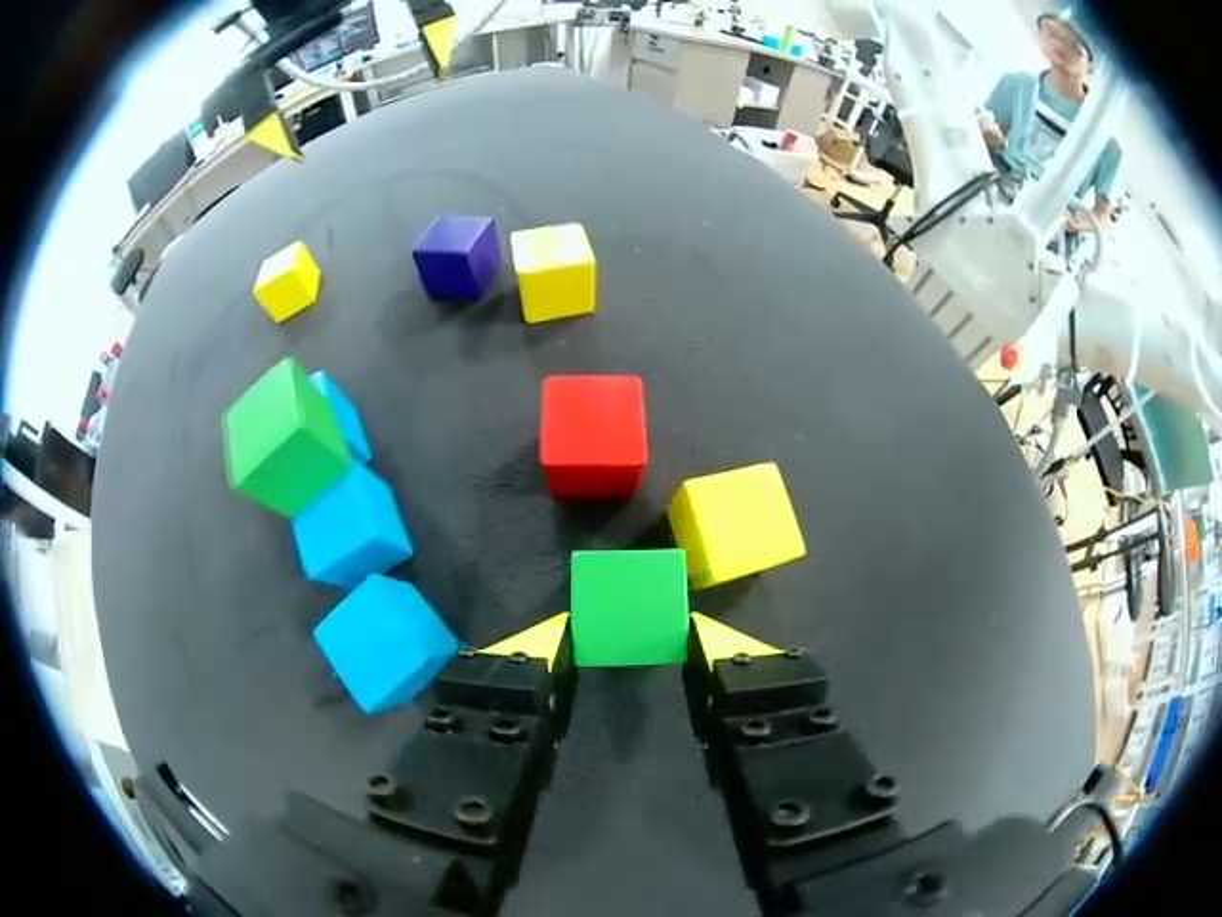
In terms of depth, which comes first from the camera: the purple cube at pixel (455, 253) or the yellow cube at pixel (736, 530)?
the yellow cube

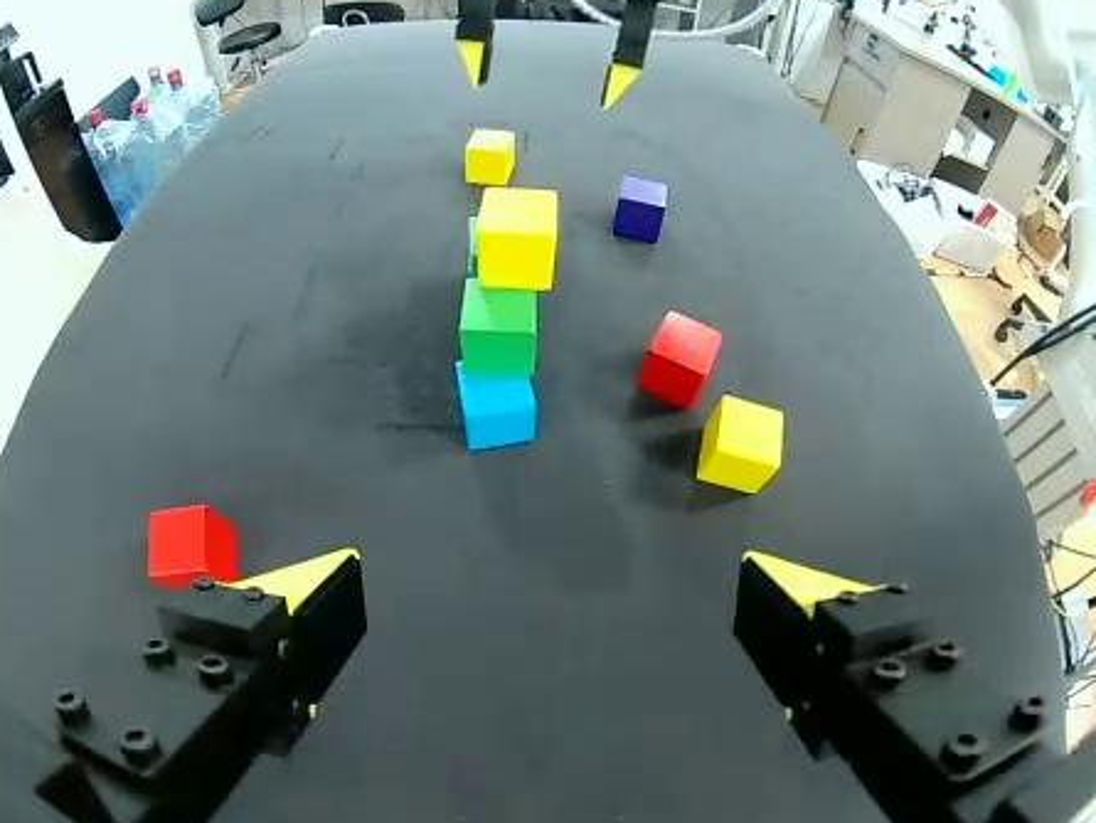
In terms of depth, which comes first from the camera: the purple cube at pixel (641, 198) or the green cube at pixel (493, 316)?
the green cube

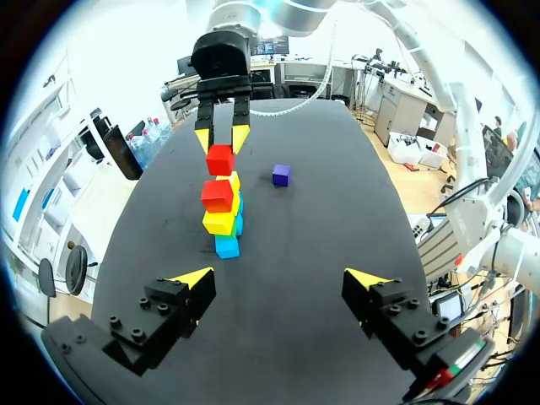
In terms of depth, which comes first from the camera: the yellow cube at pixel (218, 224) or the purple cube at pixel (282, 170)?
the yellow cube

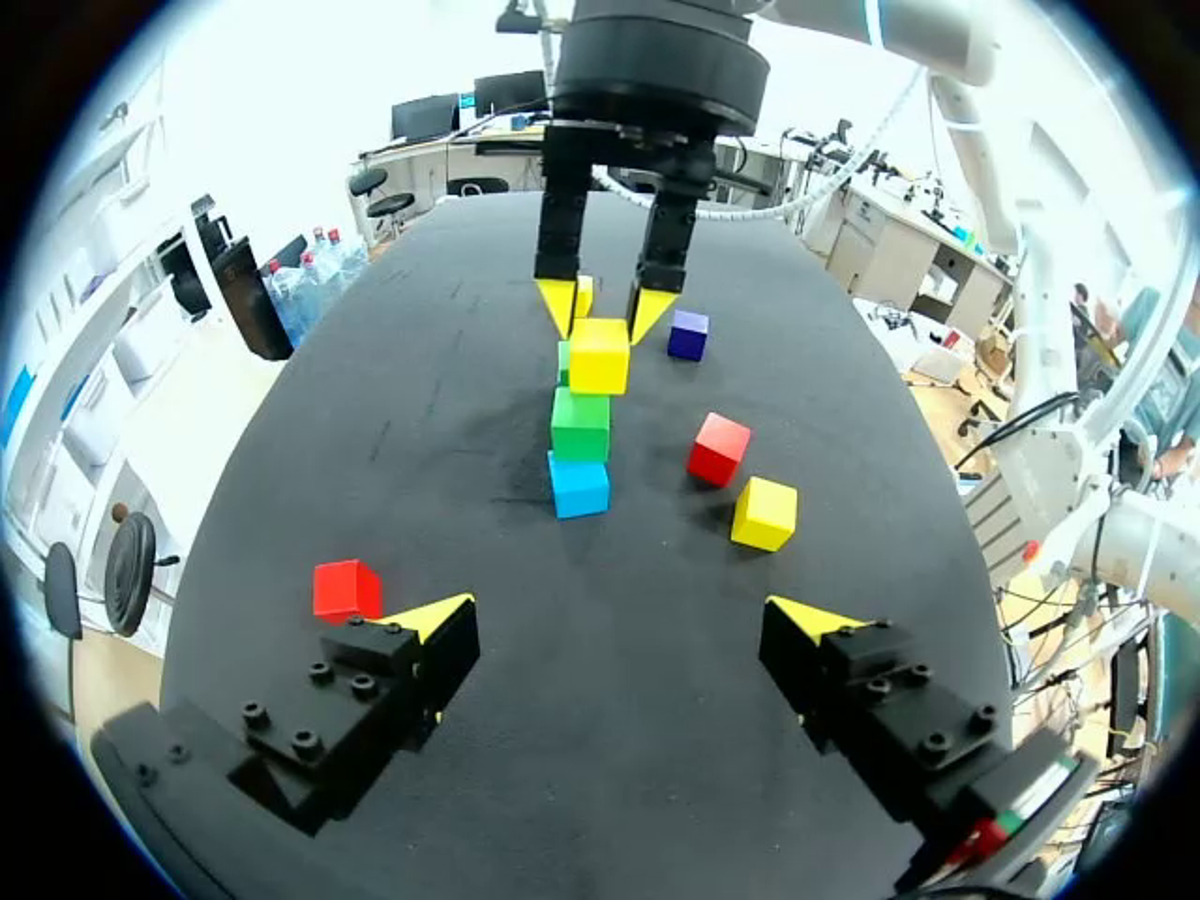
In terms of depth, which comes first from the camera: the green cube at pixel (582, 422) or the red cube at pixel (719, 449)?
the green cube

